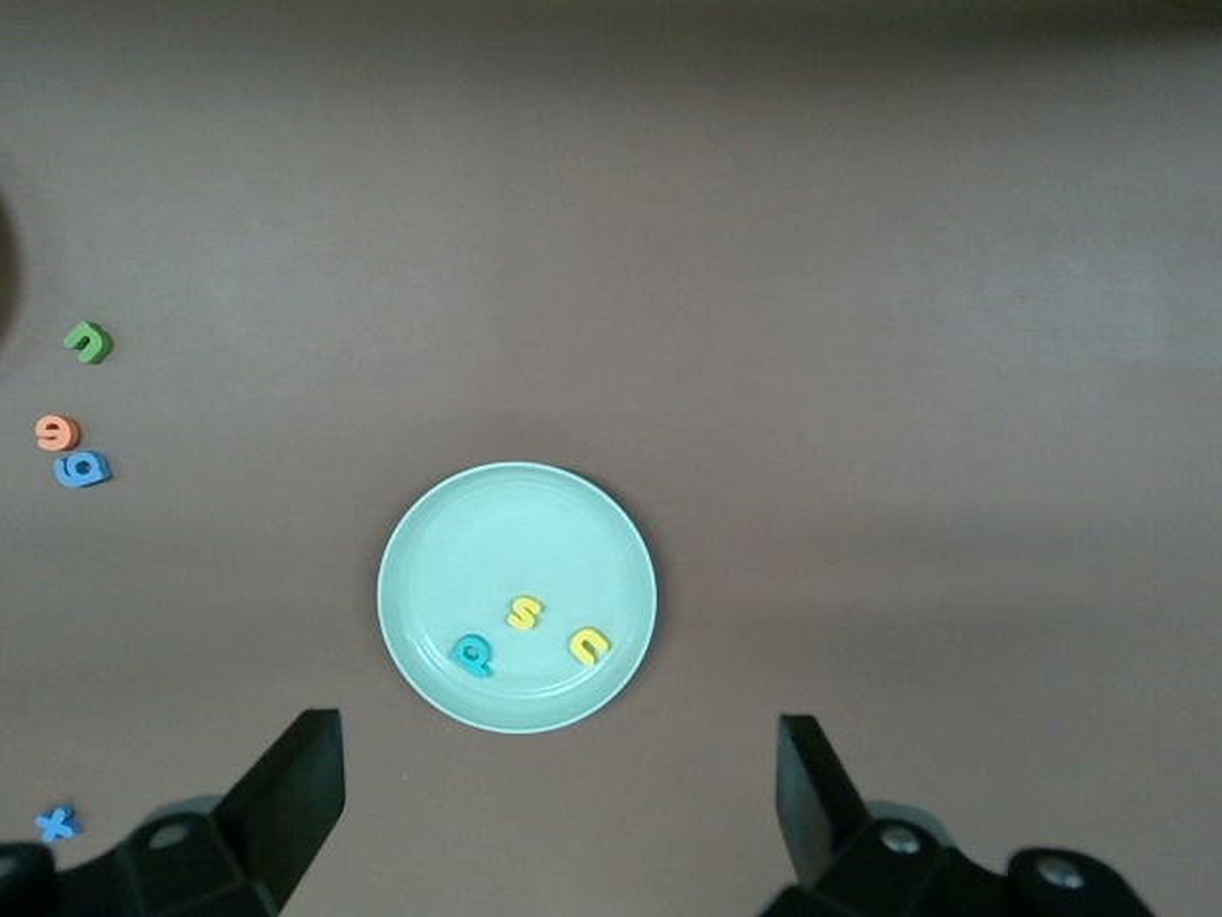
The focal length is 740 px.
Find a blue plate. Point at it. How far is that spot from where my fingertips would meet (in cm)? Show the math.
Where the fingertips would meet: pixel (567, 730), depth ≈ 16.4 cm
Blue plate: pixel (506, 535), depth ≈ 54.1 cm
Ahead = object depth − fingertip depth = 54.1 − 16.4 = 37.7 cm
Right of the fingertips ≈ -6.9 cm
Down from the fingertips ≈ -0.5 cm
Distance = √(ahead² + right² + down²) = √(37.7² + (-6.9)² + (-0.5)²) = 38.3 cm
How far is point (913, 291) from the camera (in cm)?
52.5
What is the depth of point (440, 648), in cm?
54.9
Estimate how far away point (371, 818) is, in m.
0.57
